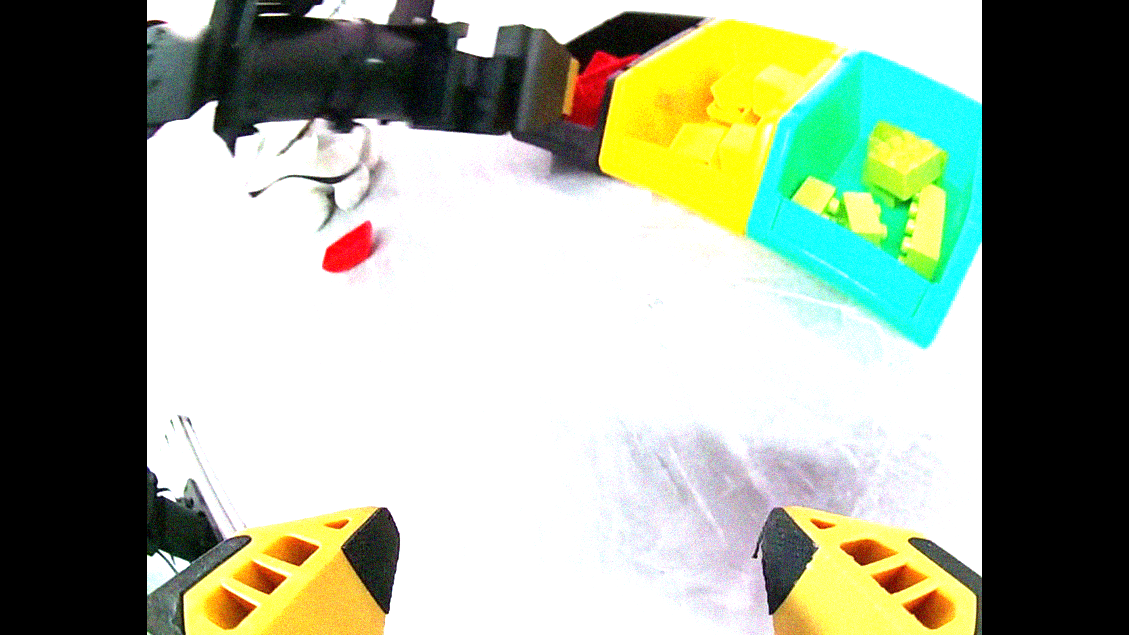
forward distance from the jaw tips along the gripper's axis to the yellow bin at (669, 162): 0.214 metres.
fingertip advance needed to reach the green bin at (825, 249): 0.128 metres.
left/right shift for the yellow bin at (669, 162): Right 0.056 metres.
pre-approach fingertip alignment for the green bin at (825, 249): Right 0.122 metres, up 0.028 metres.
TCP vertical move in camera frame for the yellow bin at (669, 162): Up.
